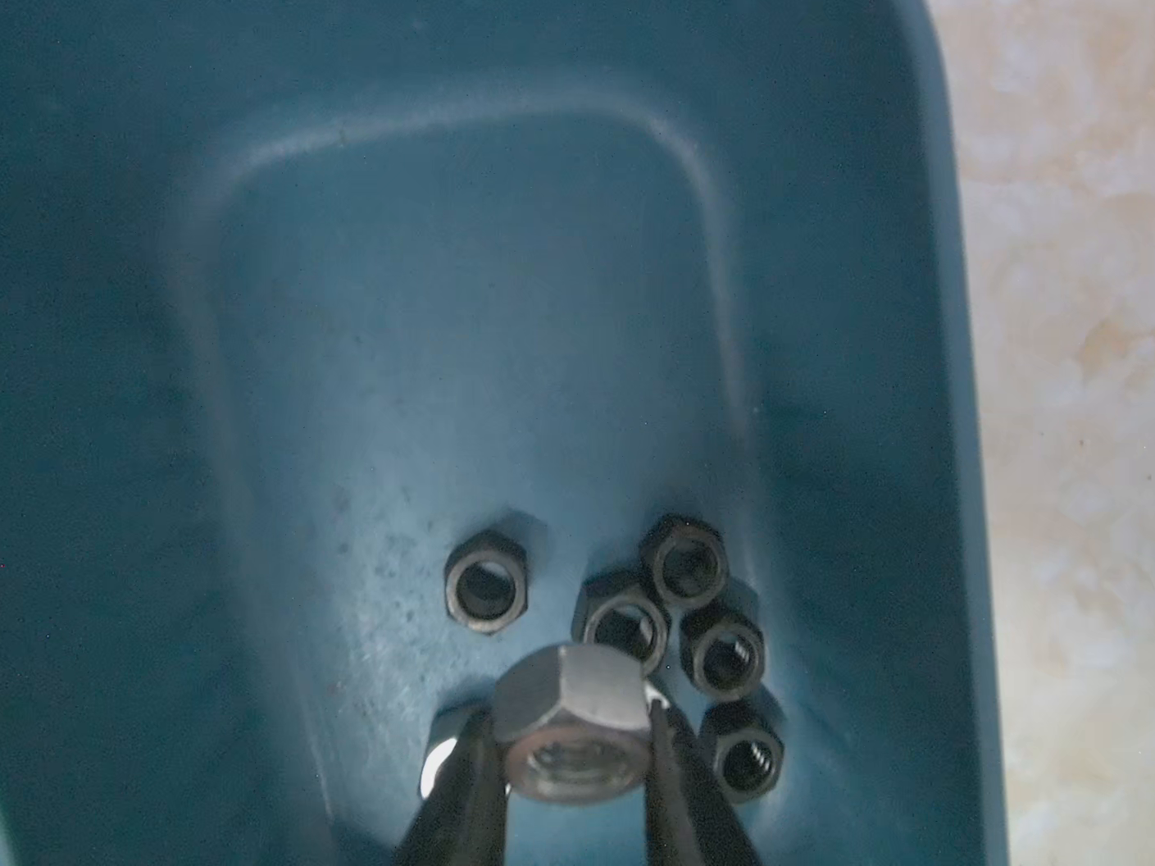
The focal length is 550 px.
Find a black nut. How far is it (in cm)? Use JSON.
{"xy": [622, 622], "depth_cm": 15.1}
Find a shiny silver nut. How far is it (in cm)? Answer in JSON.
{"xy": [682, 553], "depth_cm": 15.2}
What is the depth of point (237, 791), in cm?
13.0
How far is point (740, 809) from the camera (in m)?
0.164
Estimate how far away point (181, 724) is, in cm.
11.7
